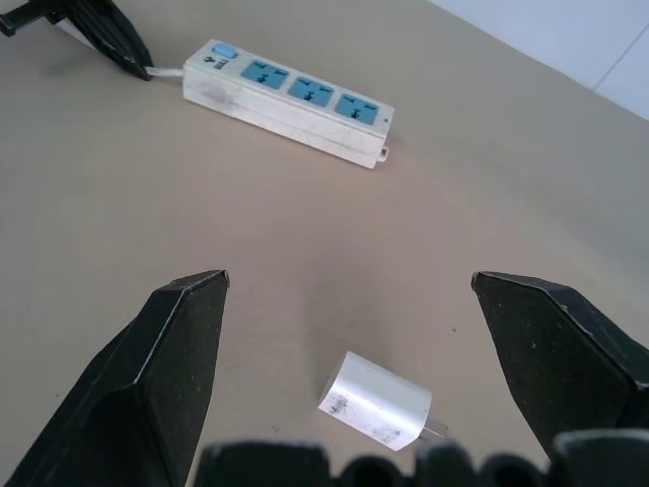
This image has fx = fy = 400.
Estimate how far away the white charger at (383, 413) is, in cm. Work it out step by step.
Physical span ≈ 3.4 cm
Opposite edges: (370, 437), (403, 378)
Apparent span = √((403 − 370)² + (437 − 378)²) = 68 px
Distance = focal length × physical span ÷ apparent span = 400 × 3.4 ÷ 68 = 20.0 cm
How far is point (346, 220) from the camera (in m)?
0.30
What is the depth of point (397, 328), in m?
0.25
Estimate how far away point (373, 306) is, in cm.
25.4
